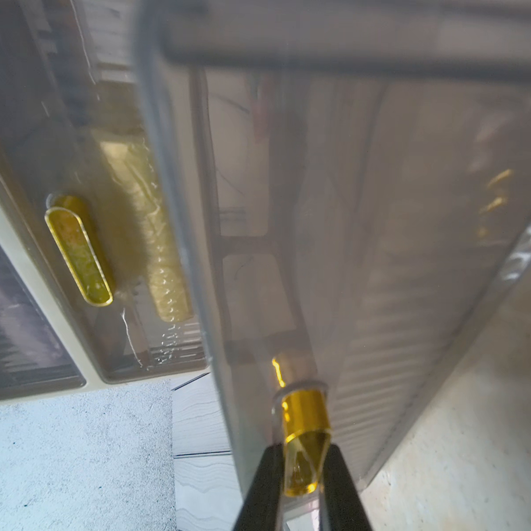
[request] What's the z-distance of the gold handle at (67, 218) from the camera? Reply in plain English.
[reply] The camera is separated from the gold handle at (67, 218) by 5.0 inches.
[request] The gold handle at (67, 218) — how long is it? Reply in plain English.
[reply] Based on the photo, the length of the gold handle at (67, 218) is estimated at 2.2 inches.
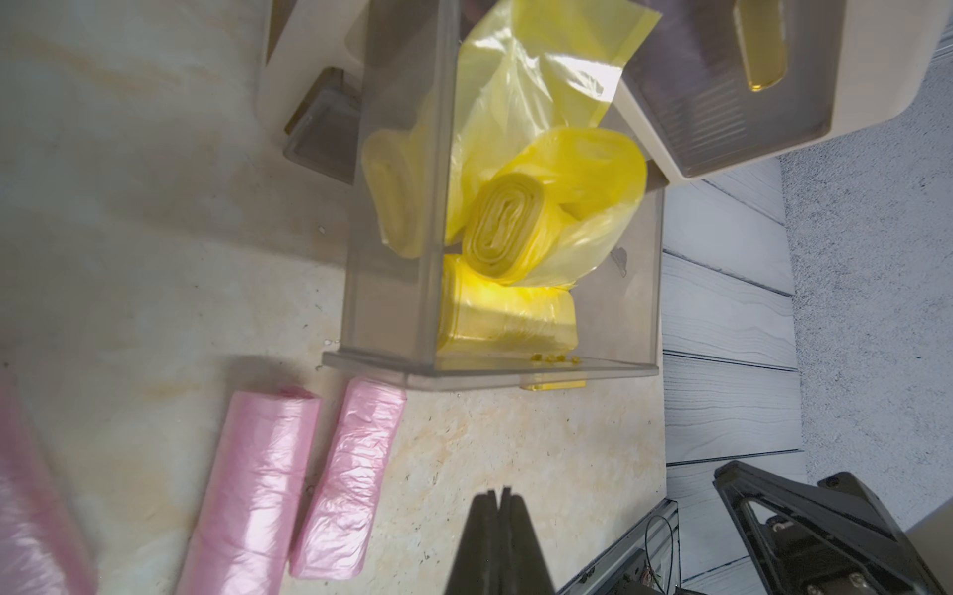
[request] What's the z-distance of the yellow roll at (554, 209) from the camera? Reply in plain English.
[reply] The camera is separated from the yellow roll at (554, 209) by 5.1 inches.
